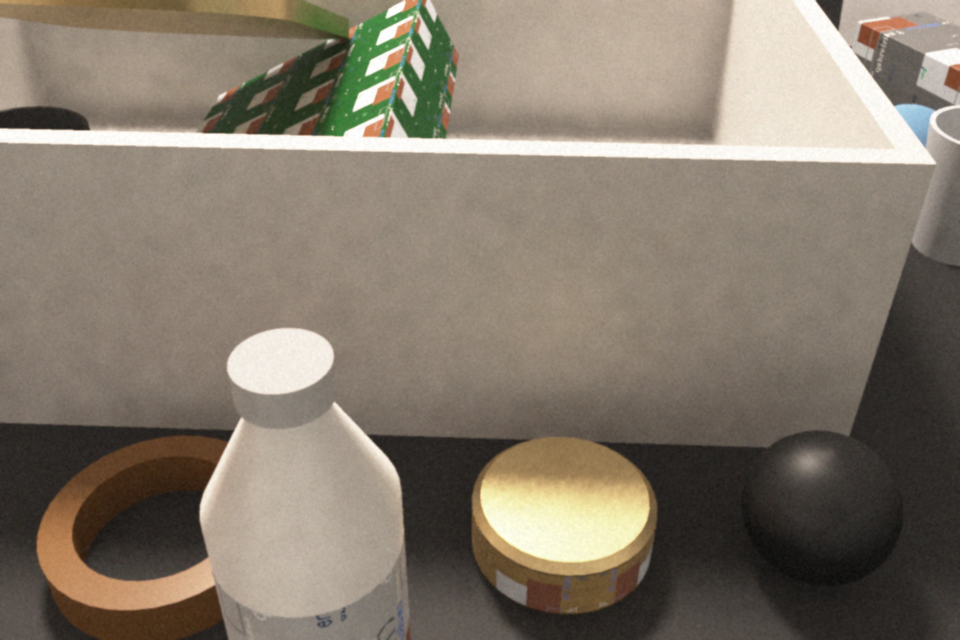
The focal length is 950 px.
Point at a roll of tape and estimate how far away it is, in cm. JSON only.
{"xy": [92, 510], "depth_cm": 45.5}
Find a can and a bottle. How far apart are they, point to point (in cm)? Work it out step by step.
Can: at (563, 525), depth ≈ 42.3 cm
Bottle: at (302, 505), depth ≈ 27.8 cm
Gap across the image ≈ 9.6 cm
Depth gap = 42.3 − 27.8 = 14.5 cm
Straight-line distance = √(gap across the image² + depth gap²) = √(9.6² + 14.5²) = 17.4 cm
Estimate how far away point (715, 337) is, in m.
0.47
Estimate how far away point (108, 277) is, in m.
0.47
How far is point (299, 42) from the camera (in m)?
0.79
